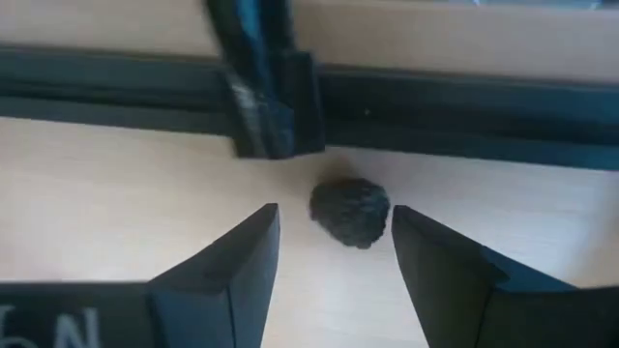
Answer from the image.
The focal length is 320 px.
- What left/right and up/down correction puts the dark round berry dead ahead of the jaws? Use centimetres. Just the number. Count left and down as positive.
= [-0.3, -0.9]
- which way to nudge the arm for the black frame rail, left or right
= left
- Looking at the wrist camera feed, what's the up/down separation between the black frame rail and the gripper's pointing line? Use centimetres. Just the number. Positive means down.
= -4.6
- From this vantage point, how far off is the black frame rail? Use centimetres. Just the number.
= 8.6
